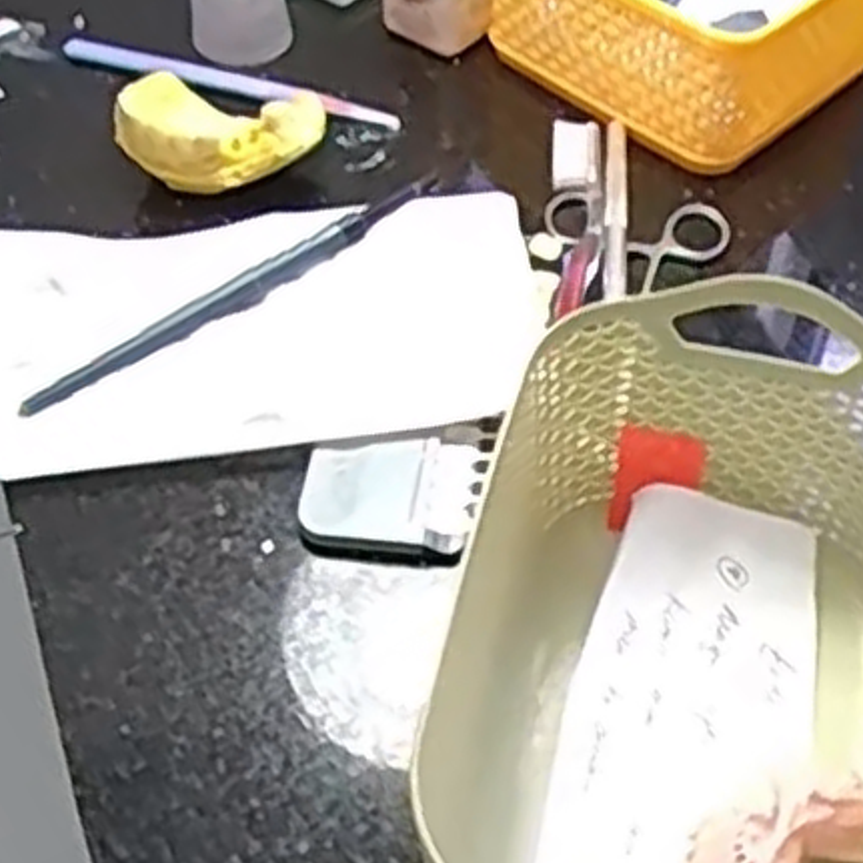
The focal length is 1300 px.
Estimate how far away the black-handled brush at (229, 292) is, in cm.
44.1
